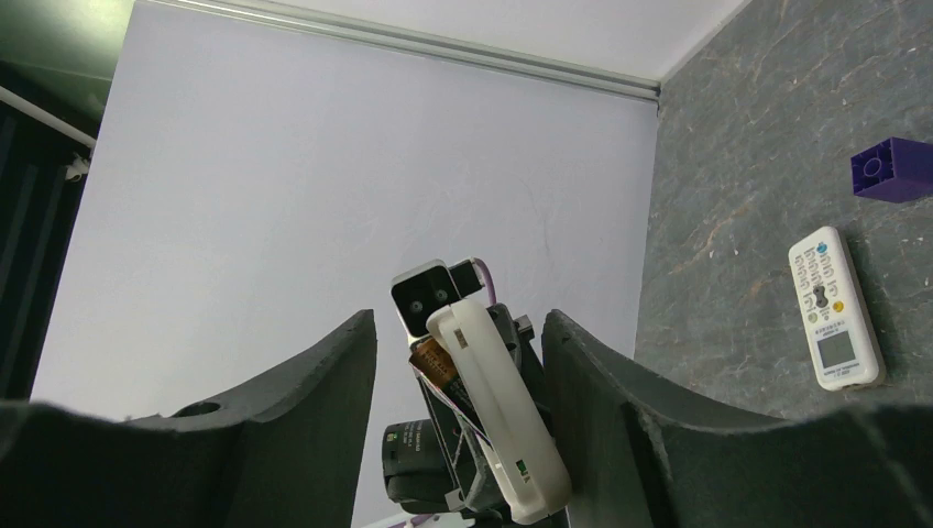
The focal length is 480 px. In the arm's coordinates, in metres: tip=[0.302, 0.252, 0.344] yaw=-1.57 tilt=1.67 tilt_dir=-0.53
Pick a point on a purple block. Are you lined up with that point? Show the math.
Purple block: pixel (892, 169)
Spot straight below the gripper: right of the picture
Error right in the picture: about 0.076 m, after correcting for the viewing angle (in raw pixels, the point is left of the landing spot)
Error up in the picture: about 0.201 m
Picture right, in the arm's axes = (cos(yaw), sin(yaw)) = (cos(-1.57), sin(-1.57)) = (0.001, -1.000)
Picture up, in the arm's axes = (-sin(yaw), cos(yaw)) = (1.000, 0.001)
Move = error right * picture right + error up * picture up = 0.076 * (0.001, -1.000) + 0.201 * (1.000, 0.001) = (0.201, -0.076) m
Goal = tip + move = (0.302, 0.252) + (0.201, -0.076) = (0.503, 0.176) m
Distance to move = sqrt(0.201^2 + (-0.076)^2) = 0.215 m
Lined up (within 0.02 m)? 0.215 >= 0.02, so no
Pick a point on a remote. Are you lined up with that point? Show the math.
Remote: pixel (837, 323)
Spot straight below the gripper: right of the picture
Error right in the picture: about -0.042 m
Error up in the picture: about 0.195 m
Picture right, in the arm's axes = (cos(yaw), sin(yaw)) = (cos(-1.57), sin(-1.57)) = (0.001, -1.000)
Picture up, in the arm's axes = (-sin(yaw), cos(yaw)) = (1.000, 0.001)
Move = error right * picture right + error up * picture up = -0.042 * (0.001, -1.000) + 0.195 * (1.000, 0.001) = (0.195, 0.042) m
Goal = tip + move = (0.302, 0.252) + (0.195, 0.042) = (0.497, 0.294) m
Distance to move = sqrt(0.195^2 + 0.042^2) = 0.199 m
Lined up (within 0.02 m)? 0.199 >= 0.02, so no
